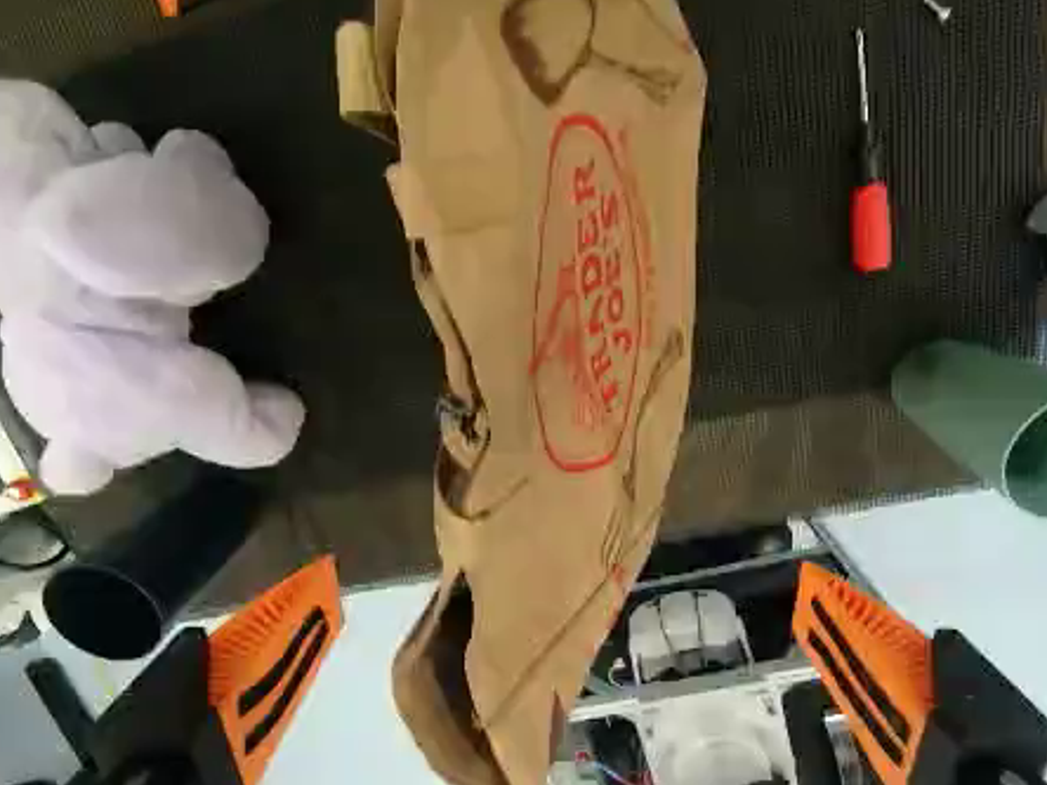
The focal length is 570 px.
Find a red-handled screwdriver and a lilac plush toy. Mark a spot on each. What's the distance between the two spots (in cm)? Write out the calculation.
Red-handled screwdriver: at (868, 201), depth ≈ 42.3 cm
Lilac plush toy: at (24, 213), depth ≈ 30.1 cm
Difference across the image ≈ 52.7 cm
Depth difference = 42.3 − 30.1 = 12.2 cm
Distance = √(difference across the image² + depth difference²) = √(52.7² + 12.2²) = 54.1 cm
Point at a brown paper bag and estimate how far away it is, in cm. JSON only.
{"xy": [538, 76], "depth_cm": 21.7}
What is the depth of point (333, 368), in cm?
51.4
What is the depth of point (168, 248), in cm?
34.9
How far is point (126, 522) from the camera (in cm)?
58.1
